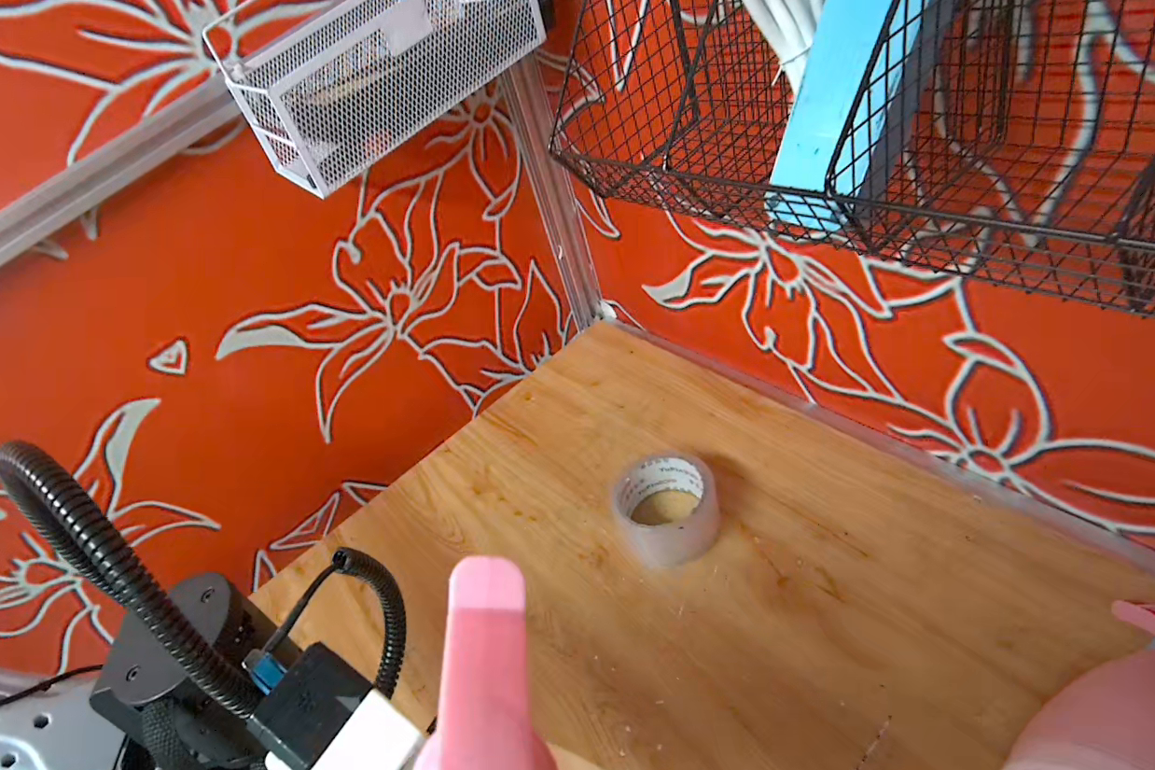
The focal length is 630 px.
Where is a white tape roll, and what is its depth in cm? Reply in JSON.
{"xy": [668, 543], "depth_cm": 55.1}
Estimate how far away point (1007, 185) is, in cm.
39.1
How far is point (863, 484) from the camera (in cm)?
54.8
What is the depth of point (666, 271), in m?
0.73
